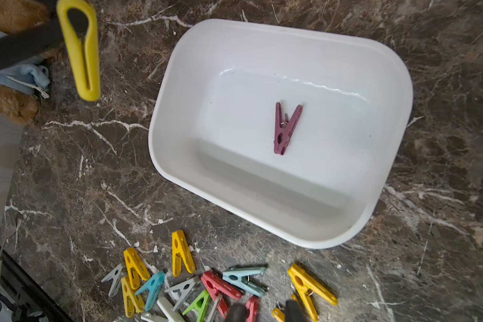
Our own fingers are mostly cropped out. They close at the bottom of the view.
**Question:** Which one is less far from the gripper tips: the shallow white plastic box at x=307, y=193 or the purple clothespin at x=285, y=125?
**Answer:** shallow white plastic box

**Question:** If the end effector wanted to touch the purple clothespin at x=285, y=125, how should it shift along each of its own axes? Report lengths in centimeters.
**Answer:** 2.3 right, 3.4 up, 19.7 forward

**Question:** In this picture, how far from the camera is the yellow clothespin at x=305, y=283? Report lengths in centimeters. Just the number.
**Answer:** 23.3

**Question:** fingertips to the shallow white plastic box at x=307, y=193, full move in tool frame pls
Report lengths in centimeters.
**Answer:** 4.7 right, 2.8 down, 15.5 forward

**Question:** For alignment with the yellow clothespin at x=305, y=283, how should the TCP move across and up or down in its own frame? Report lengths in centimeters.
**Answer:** 4.2 right, 10.0 down

